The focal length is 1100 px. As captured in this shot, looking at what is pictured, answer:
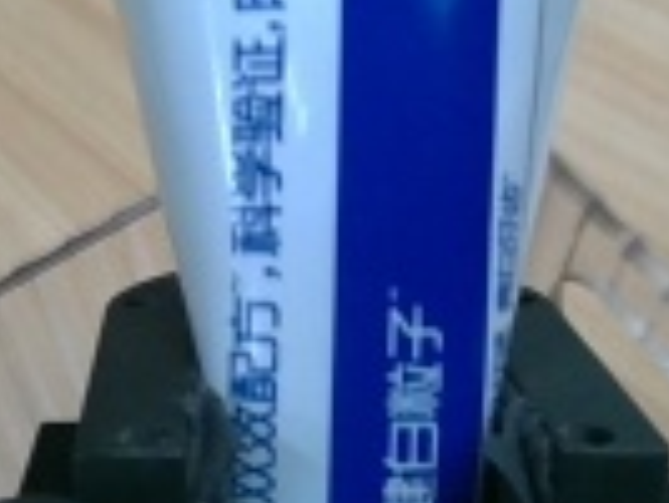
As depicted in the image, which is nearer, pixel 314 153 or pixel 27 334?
pixel 314 153

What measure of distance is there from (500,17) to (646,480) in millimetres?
32

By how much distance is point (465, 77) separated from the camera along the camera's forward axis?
0.073 m

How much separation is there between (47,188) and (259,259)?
0.204 m

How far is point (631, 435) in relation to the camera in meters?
0.077

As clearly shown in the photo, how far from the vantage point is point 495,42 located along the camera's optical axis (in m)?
0.073

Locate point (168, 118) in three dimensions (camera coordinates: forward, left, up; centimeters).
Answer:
(7.4, 1.1, 0.9)

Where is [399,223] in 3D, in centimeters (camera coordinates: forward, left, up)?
(7.4, -0.4, 0.2)

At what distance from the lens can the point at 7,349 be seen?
0.783ft

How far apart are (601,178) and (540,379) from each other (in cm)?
19.6

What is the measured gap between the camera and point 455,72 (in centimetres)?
7.2

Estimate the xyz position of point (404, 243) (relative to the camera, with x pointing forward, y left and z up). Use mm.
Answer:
(75, -5, 0)

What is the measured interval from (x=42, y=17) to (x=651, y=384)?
0.189 m

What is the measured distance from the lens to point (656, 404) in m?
0.235

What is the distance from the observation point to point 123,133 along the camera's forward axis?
10.98 inches

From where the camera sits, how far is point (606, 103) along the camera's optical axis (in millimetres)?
287

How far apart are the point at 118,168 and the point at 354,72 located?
0.683 feet

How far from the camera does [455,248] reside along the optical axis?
7.5cm

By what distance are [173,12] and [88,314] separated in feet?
0.597
